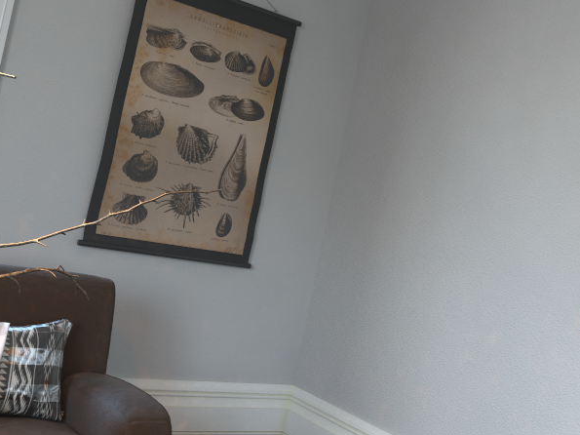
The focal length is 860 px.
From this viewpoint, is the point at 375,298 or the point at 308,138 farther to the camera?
the point at 308,138

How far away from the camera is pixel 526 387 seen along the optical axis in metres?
3.01

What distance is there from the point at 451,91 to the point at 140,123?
128 centimetres

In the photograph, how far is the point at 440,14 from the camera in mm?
3691

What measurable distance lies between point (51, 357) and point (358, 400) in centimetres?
151

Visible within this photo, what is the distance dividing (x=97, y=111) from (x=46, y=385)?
1229 mm

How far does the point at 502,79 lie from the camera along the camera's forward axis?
3323 millimetres

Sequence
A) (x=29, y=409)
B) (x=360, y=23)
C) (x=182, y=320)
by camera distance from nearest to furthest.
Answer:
(x=29, y=409) → (x=182, y=320) → (x=360, y=23)

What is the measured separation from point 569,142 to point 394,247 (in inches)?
38.4

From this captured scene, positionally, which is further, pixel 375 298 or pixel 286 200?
pixel 286 200

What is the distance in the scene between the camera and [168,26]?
3.55m

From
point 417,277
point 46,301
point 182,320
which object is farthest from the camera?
point 182,320

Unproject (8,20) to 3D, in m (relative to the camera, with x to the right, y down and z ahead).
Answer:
(-1.02, -0.72, 3.22)

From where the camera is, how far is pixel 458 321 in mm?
3329

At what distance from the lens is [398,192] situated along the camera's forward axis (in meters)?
3.74

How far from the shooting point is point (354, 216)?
13.0 ft

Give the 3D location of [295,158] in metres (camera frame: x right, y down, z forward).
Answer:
(0.03, -0.27, 4.01)

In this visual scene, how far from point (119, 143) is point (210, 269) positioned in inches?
27.7

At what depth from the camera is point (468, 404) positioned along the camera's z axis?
323cm

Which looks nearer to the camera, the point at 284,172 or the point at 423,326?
the point at 423,326

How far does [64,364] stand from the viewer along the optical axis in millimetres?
2866

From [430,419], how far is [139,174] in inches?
59.7

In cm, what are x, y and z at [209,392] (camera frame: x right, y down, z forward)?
(-35, 77, 390)
